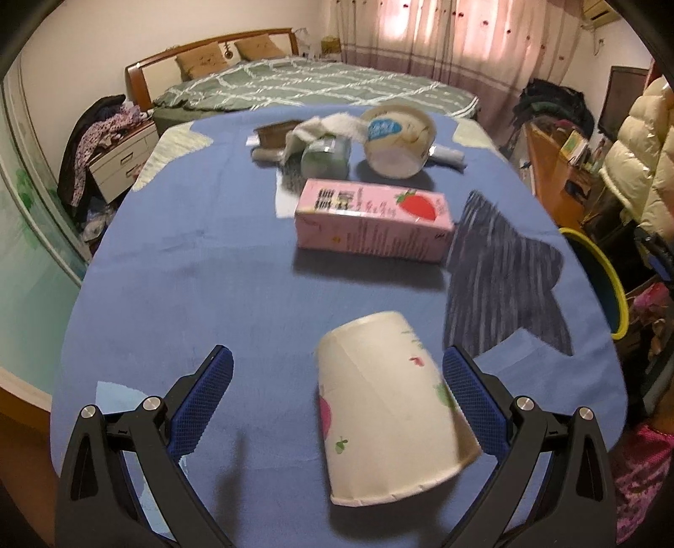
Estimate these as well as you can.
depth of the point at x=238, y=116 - 37 cm
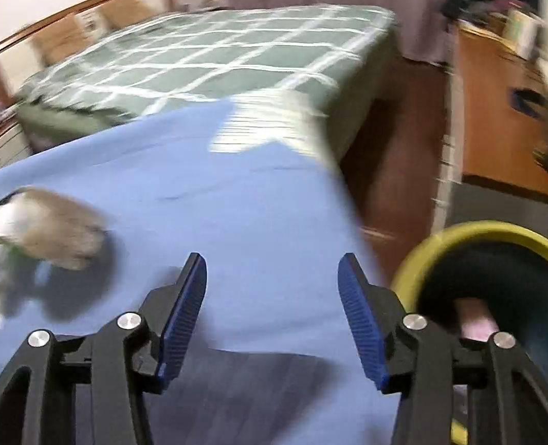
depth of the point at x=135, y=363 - 7 cm
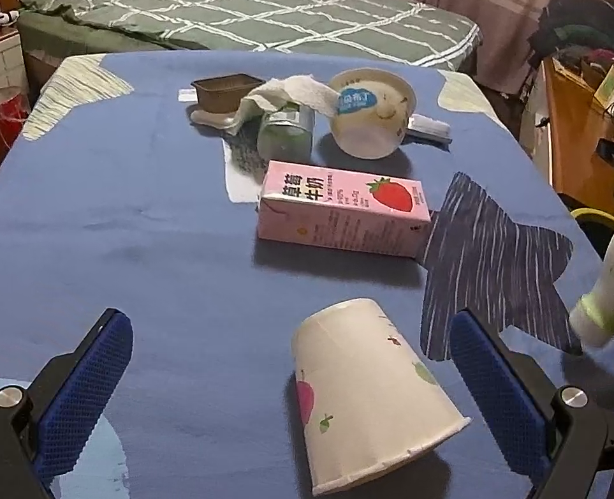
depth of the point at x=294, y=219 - 27 cm
